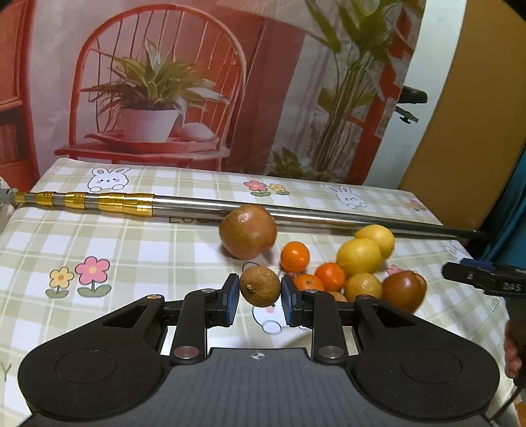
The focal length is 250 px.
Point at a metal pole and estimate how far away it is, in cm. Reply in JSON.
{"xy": [296, 215], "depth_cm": 35.1}
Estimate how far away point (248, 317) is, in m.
0.23
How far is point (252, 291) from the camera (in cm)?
14.7
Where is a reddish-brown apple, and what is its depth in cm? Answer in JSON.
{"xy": [403, 291], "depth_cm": 24.3}
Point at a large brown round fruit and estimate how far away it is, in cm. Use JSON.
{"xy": [247, 231], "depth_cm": 26.1}
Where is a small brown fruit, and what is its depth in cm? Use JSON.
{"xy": [260, 286], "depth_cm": 14.7}
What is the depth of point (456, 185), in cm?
54.1
